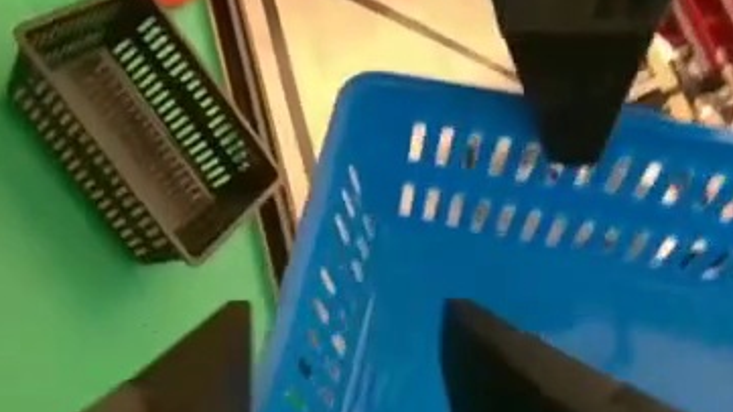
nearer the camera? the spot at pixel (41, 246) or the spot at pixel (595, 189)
spot at pixel (595, 189)
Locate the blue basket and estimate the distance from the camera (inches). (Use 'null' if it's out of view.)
(329, 331), 6.4 in
